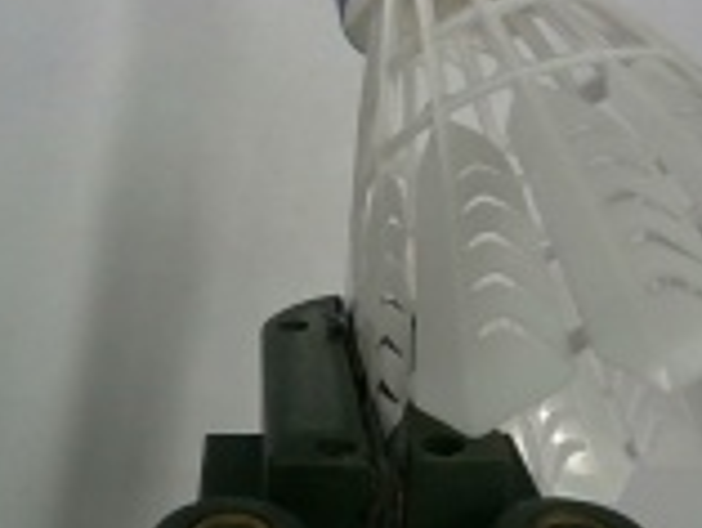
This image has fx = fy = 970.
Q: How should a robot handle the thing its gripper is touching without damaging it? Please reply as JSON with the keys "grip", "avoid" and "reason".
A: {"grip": "close gently, with light force", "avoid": "squeezing or bending the thin skirt", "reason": "the skirt is thin and could crease or lose its shape"}
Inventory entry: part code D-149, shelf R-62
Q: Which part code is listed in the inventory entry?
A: The part code listed is D-149.
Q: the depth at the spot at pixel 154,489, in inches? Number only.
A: 8.7
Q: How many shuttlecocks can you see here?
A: There is one shuttlecock in view.
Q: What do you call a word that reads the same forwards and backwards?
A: A palindrome
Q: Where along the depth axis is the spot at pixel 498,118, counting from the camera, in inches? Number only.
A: 3.6
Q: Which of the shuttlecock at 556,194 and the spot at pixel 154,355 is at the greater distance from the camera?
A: spot at pixel 154,355
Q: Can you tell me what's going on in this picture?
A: A dark gripper at the bottom of the view is up against the skirt of a pale, translucent shuttlecock. The shuttlecock fills much of the right side, with its ribs and small curved slits showing. Behind it is a plain, light grey background with a soft darker band on the left.
